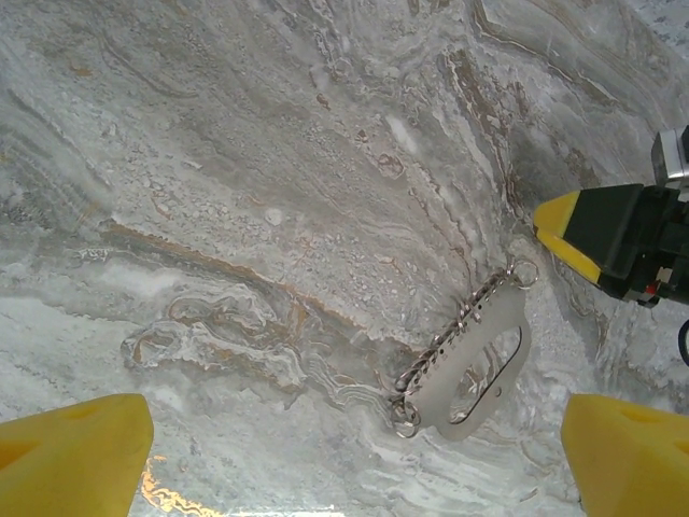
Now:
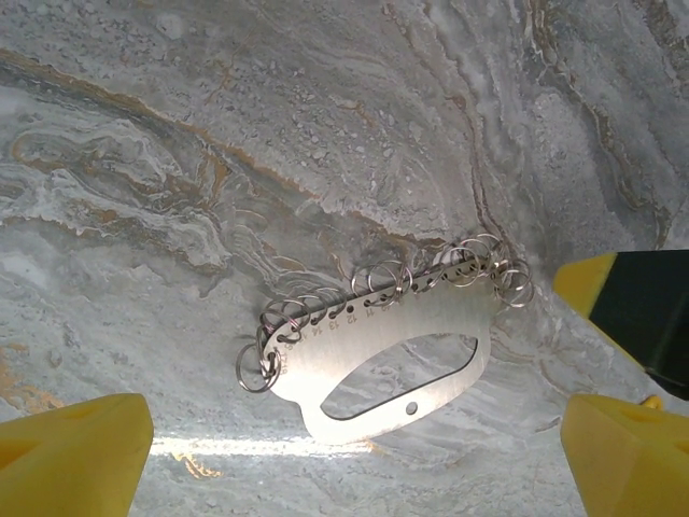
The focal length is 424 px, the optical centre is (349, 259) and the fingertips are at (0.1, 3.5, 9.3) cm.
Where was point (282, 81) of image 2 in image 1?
[344, 247]
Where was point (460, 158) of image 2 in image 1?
[461, 291]
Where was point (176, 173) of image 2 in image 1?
[272, 319]
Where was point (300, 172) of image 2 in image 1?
[354, 312]
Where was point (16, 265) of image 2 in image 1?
[163, 395]
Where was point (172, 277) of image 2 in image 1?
[266, 396]
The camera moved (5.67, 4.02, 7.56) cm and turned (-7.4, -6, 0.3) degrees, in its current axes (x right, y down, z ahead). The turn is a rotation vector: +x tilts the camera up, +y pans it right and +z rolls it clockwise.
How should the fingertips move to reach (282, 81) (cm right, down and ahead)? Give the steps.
In image 1: (344, 247)
Lens distortion: small
Corrected for the turn = (344, 247) rotated by (7.4, 6, -0.3) degrees = (389, 191)
Shift in y = 191 - 81 = 110 px
Pixels from centre = 191 - 259 = -68 px
Depth = (focal length * move down - pixels from centre * move ahead) / shift = (424 * 4.02 - (-68) * 7.56) / 110 = (1704.48 - (-514.08)) / 110 = 2218.56 / 110 = 20.2 cm
Right of the camera = (x - centre x) * depth / focal length = (282 - 349) * 20.2 / 424 = -3.2 cm
Down from the camera = (y - centre y) * depth / focal length = (81 - 259) * 20.2 / 424 = -8.5 cm
Offset = (right, down, depth) - fingertips = (-3.2, -8.5, 20.2) - (0.1, 3.5, 9.3) = (-3.3, -12.0, 10.9) cm
Would closing now pinch that exact spot? no
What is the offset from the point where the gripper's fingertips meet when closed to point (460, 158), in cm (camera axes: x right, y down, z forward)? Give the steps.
In image 1: (461, 291)
Lens distortion: small
Corrected for the turn = (461, 291) rotated by (7.4, 6, -0.3) degrees = (510, 236)
Shift in y = 236 - 158 = 78 px
Pixels from centre = 236 - 259 = -23 px
Depth = (focal length * move down - pixels from centre * move ahead) / shift = (424 * 4.02 - (-23) * 7.56) / 78 = (1704.48 - (-173.88)) / 78 = 1878.36 / 78 = 24.1 cm
Right of the camera = (x - centre x) * depth / focal length = (460 - 349) * 24.1 / 424 = 6.3 cm
Down from the camera = (y - centre y) * depth / focal length = (158 - 259) * 24.1 / 424 = -5.7 cm
Offset = (right, down, depth) - fingertips = (6.3, -5.7, 24.1) - (0.1, 3.5, 9.3) = (6.2, -9.2, 14.8) cm
Would closing now pinch that exact spot? no
